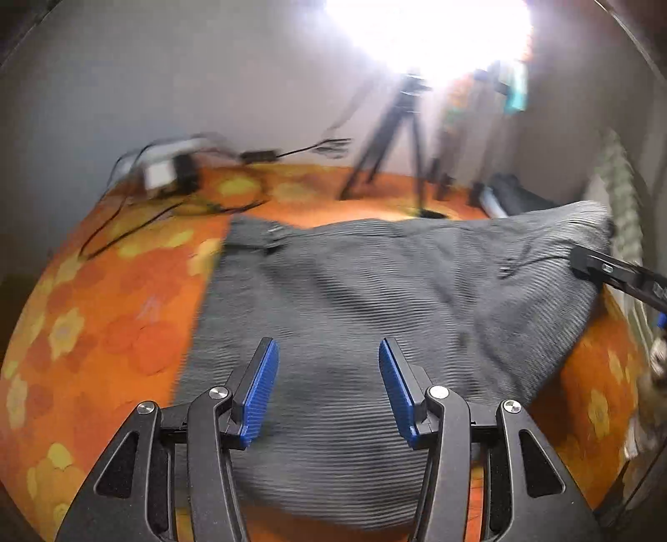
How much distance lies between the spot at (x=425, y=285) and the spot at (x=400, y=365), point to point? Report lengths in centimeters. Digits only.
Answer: 15.6
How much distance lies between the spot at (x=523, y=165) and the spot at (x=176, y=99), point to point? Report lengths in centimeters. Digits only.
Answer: 74.1
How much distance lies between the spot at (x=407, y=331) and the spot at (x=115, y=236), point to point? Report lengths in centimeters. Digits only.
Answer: 37.4
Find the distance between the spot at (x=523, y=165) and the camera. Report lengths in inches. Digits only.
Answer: 17.5
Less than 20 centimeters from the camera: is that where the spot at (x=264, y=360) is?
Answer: Yes
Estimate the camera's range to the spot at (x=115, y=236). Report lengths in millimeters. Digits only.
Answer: 260
